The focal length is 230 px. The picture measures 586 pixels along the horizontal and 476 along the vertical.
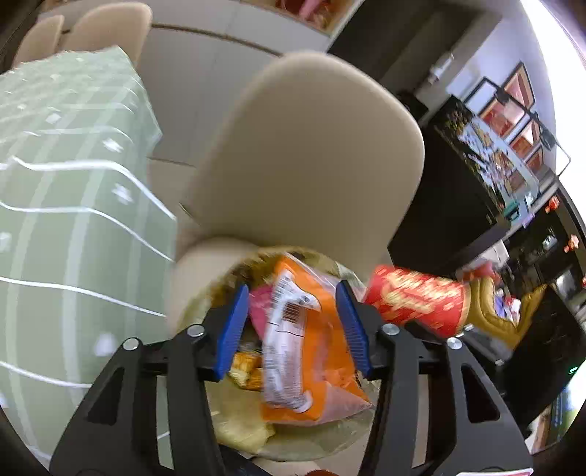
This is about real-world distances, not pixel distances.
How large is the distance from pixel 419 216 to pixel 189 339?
5.681ft

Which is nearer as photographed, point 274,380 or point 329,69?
point 274,380

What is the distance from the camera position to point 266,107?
322 mm

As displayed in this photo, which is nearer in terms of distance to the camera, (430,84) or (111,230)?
(111,230)

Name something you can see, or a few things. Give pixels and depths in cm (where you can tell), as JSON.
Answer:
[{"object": "orange snack packet", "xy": [303, 352], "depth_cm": 12.6}, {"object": "green checked cloth", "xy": [73, 190]}, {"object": "yellowish trash bag", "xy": [242, 421], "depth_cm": 11.3}, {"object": "beige chair", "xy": [311, 154], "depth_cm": 36.9}]

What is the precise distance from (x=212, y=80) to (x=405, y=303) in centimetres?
107.6

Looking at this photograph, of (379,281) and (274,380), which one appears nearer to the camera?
(274,380)

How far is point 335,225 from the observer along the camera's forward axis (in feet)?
1.483

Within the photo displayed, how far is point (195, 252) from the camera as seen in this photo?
478 millimetres

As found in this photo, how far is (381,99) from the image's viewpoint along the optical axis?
1.082 feet

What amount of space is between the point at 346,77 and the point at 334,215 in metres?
0.265

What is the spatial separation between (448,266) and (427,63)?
236.4cm

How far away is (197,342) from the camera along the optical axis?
67 millimetres

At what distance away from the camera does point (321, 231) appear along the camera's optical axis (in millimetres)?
464

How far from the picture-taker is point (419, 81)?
1931 mm

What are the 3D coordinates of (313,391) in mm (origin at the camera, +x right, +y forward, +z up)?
(13, 111, -95)

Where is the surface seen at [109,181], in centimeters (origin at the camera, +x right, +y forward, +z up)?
(-12.0, 11.0, 3.5)

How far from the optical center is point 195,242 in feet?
1.583
